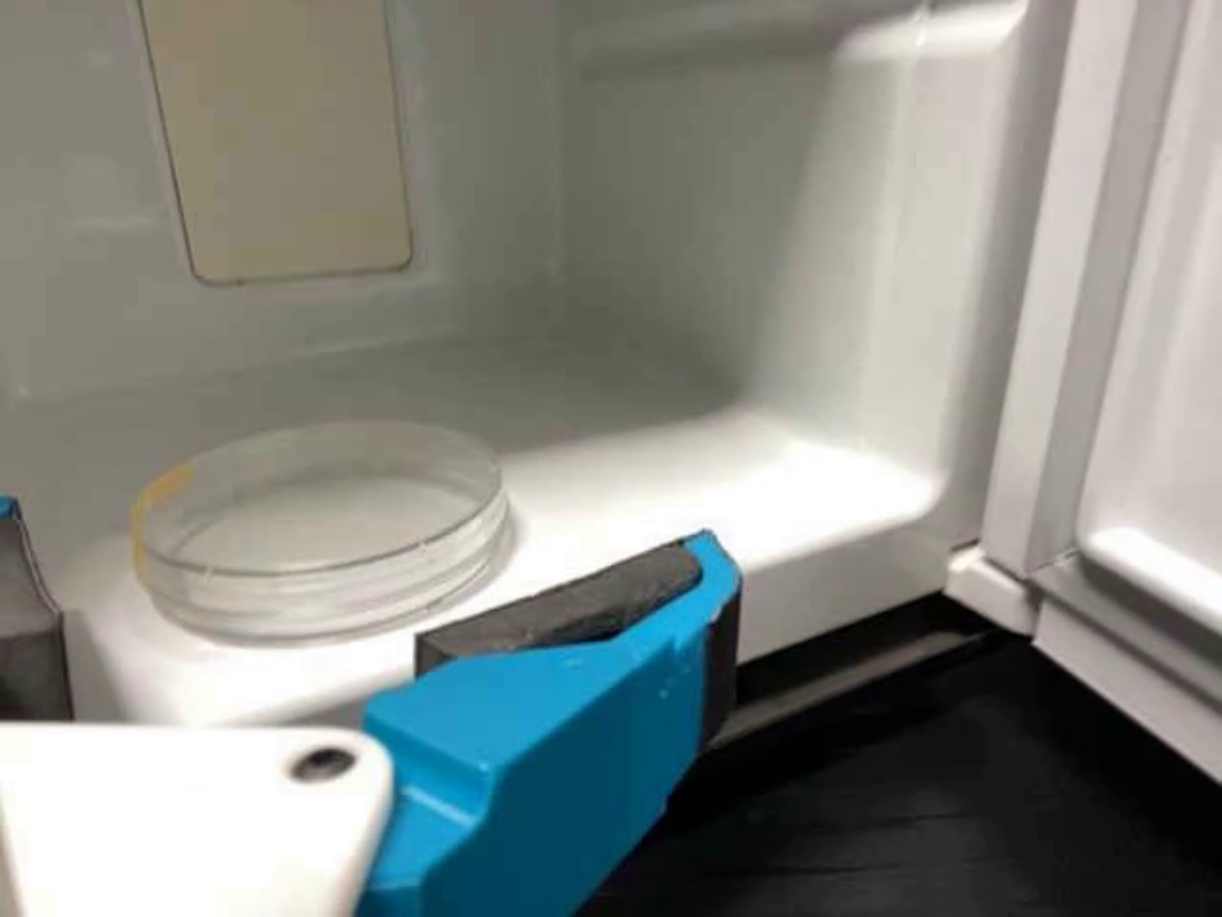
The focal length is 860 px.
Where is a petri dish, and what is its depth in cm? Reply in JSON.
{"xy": [329, 530], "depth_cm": 25.7}
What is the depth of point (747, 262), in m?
0.333
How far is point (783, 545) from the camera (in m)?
0.246
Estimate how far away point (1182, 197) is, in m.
0.181
